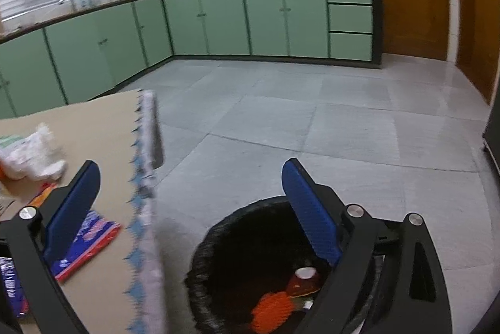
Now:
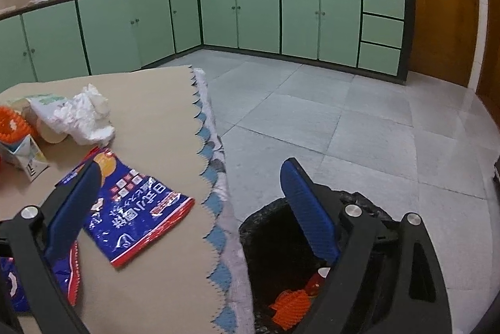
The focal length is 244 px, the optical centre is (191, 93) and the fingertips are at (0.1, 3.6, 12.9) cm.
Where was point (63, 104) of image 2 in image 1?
[17, 146]
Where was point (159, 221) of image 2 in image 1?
[90, 245]
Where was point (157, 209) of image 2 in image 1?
[89, 235]
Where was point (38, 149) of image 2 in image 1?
[3, 187]
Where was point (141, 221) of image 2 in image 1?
[76, 245]
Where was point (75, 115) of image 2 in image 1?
[26, 155]
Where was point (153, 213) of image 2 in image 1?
[85, 238]
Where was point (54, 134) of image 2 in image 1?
[15, 172]
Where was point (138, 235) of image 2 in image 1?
[74, 256]
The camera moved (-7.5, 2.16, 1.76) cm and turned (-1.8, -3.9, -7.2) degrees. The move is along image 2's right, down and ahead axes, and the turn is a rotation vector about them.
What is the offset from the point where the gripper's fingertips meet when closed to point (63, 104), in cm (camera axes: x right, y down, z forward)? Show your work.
Match in image 1: (17, 146)
Lens distortion: too large to triangulate
Depth by eye ~ 28.1 cm
Right of the camera ~ -16.3 cm
Down from the camera ~ 1.5 cm
From the fingertips = (right, down, depth) - fingertips = (-16.3, 1.5, 28.1) - (0.1, 3.6, 12.9) = (-16.4, -2.1, 15.2) cm
Is that point where the fingertips would close? no
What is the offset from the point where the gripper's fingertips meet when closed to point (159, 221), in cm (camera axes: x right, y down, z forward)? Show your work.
Match in image 1: (90, 245)
Lens distortion: too large to triangulate
Depth by eye ~ 17.8 cm
Right of the camera ~ -2.6 cm
Down from the camera ~ 10.5 cm
From the fingertips = (right, down, depth) - fingertips = (-2.6, 10.5, 17.8) - (0.1, 3.6, 12.9) = (-2.7, 6.9, 4.9) cm
Is that point where the fingertips would close? no
